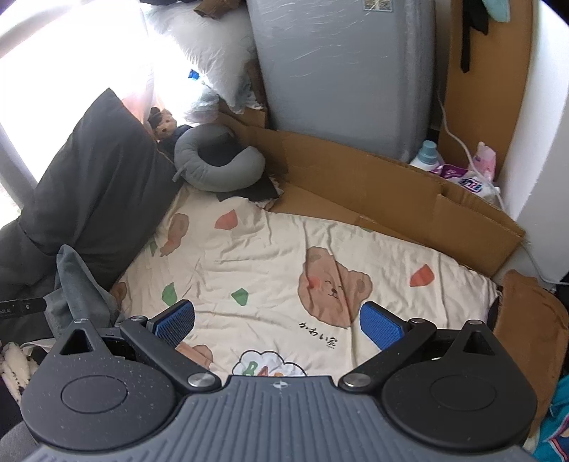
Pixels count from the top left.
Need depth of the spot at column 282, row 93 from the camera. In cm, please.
about 67.6 cm
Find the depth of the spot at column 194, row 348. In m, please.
about 0.585 m
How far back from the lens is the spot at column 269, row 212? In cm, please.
about 81.6 cm
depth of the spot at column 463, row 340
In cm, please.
about 6.7 cm
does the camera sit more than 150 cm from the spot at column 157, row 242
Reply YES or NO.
NO
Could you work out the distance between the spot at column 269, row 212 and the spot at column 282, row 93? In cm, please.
about 36.5 cm
